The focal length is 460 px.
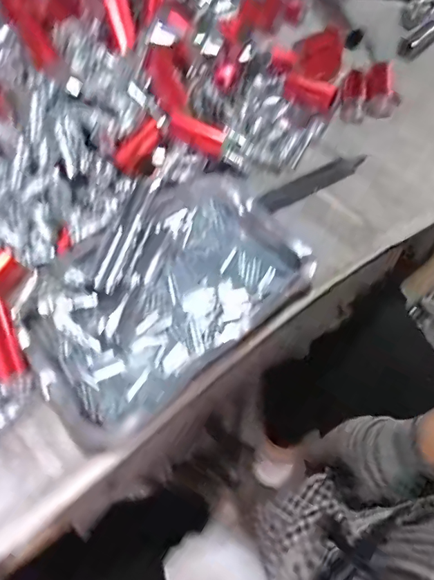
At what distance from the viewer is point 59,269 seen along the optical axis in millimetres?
427

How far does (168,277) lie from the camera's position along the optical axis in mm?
447

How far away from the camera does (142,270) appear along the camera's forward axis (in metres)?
0.445

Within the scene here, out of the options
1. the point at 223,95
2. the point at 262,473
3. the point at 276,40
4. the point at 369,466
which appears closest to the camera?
the point at 369,466

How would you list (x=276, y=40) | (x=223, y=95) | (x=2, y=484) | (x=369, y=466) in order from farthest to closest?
(x=276, y=40) → (x=223, y=95) → (x=369, y=466) → (x=2, y=484)

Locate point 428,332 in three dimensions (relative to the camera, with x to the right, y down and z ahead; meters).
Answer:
(0.455, 0.092, 0.986)

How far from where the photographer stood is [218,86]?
546mm

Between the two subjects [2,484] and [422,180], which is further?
[422,180]

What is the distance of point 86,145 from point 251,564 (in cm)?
42.8

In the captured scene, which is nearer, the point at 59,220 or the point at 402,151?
the point at 59,220

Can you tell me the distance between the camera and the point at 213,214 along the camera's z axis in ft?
1.583

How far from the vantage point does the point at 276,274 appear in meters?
0.445

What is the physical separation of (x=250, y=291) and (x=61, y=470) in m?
0.225

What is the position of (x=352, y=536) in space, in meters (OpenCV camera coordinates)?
(0.112, 0.203, 0.378)

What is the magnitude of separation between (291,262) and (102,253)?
7.23 inches

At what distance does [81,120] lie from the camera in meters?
0.462

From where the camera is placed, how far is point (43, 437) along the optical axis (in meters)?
0.377

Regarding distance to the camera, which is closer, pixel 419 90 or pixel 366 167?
pixel 366 167

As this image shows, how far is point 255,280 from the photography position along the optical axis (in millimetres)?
447

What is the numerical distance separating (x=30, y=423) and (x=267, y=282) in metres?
0.243

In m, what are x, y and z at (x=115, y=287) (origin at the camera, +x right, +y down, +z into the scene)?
(-0.095, -0.002, 0.431)

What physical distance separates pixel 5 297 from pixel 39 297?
7.2 cm

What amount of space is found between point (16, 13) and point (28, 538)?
1.587 feet
